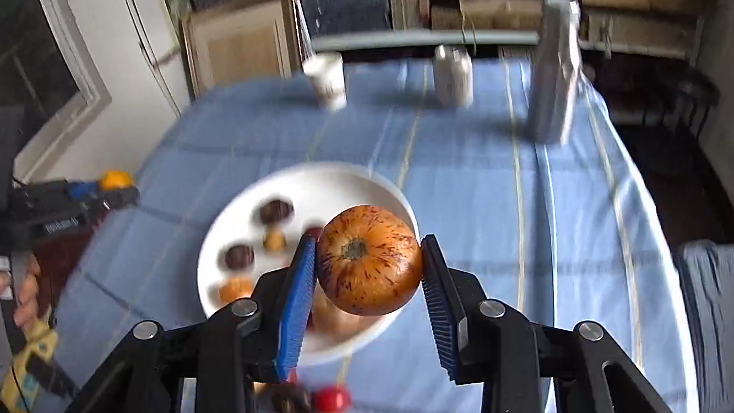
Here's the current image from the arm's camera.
Roughly how long would you say the can at pixel (451,65) is? [centimeters] 9.9 centimetres
What would you say the width of the can at pixel (451,65) is? [centimeters] 6.3 centimetres
Set the gripper width for the paper cup: how wide is it? [centimeters] 6.0 centimetres
Which sits further from the lens, the plate or the speckled orange fruit at pixel (369,259)? the plate
